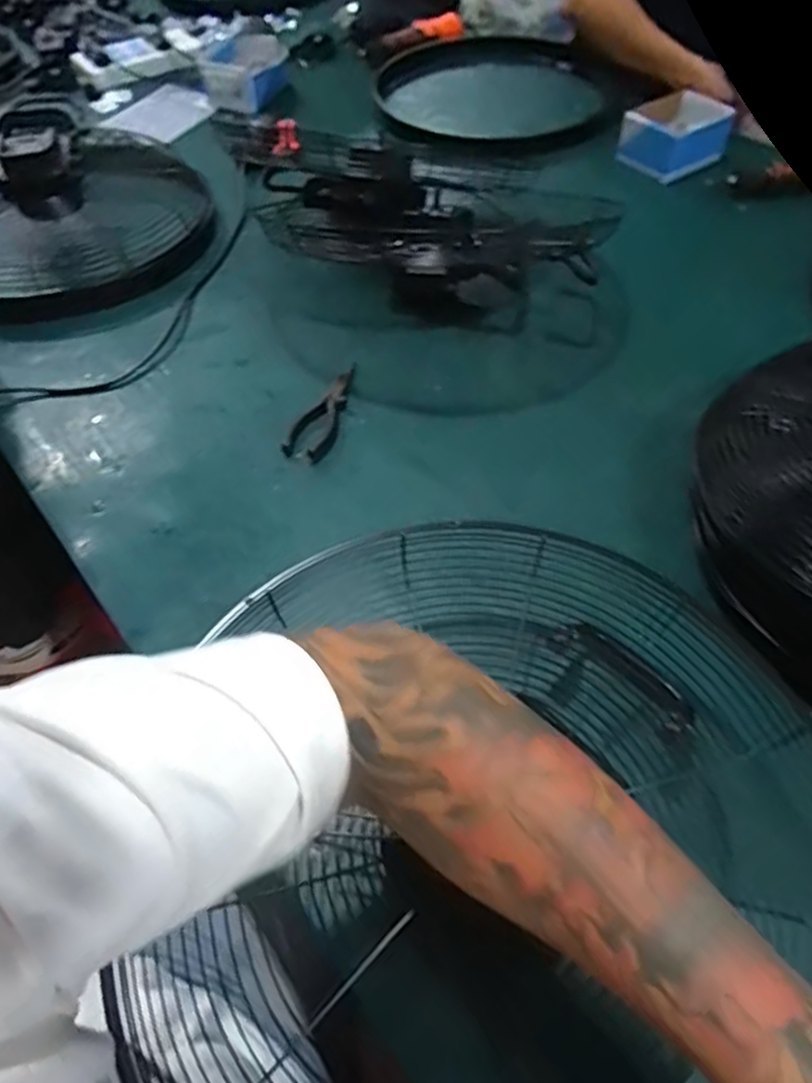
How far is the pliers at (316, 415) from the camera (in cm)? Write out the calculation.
Opposite edges: (355, 367), (290, 459)
Physical size across the line of sight: about 12.5 cm
Apparent size = sqrt((355 - 290)^2 + (459 - 367)^2) = 113 px
Focal length: about 670 px
Distance from the camera = focal length * physical size / apparent size = 670 * 12.5 / 113 = 74.1 cm
